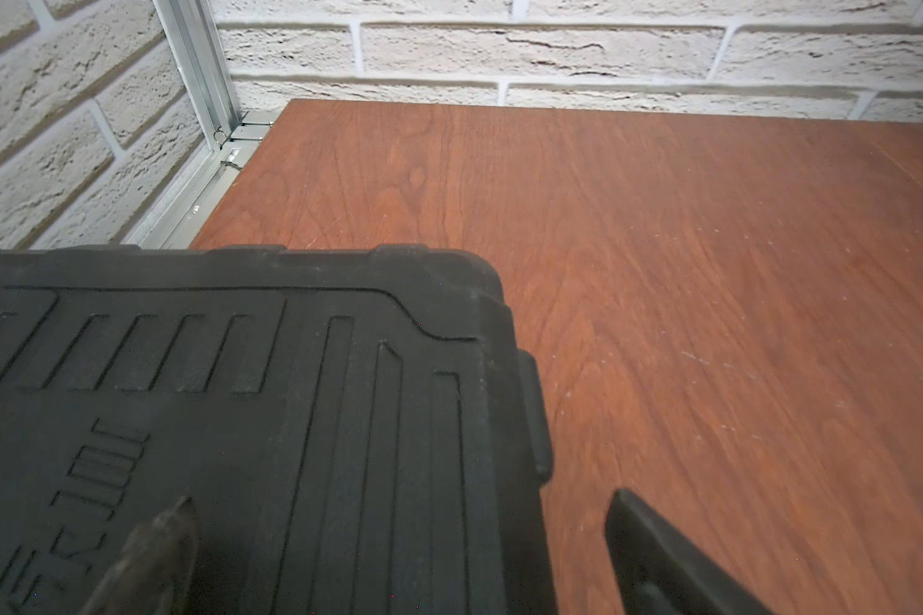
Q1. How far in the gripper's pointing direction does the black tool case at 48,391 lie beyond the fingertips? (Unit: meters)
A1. 0.038

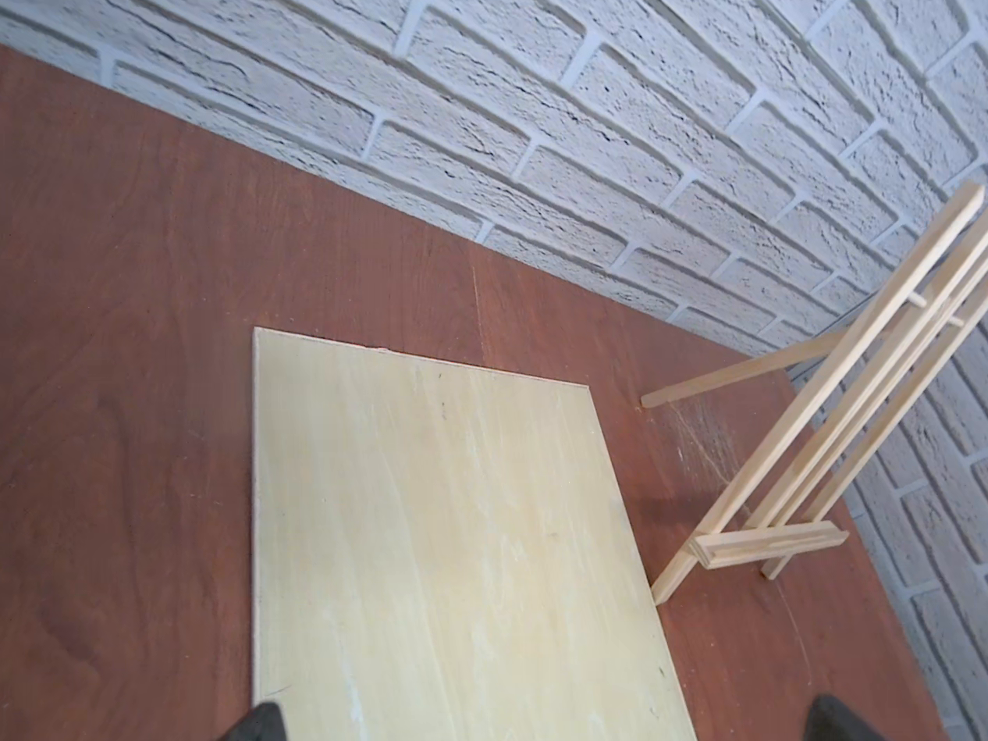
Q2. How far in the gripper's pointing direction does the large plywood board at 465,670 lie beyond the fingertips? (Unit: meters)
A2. 0.164

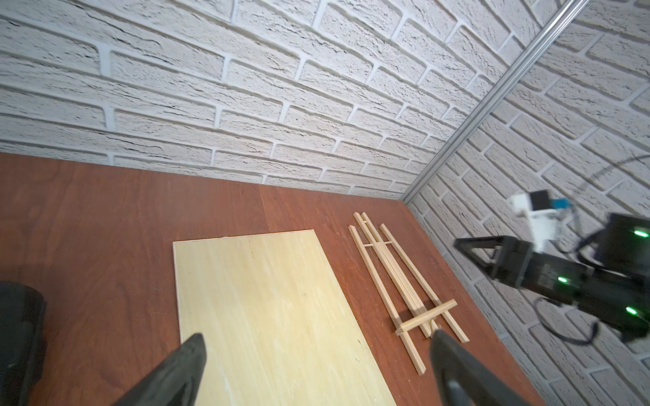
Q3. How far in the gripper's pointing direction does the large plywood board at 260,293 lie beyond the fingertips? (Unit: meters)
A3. 0.242

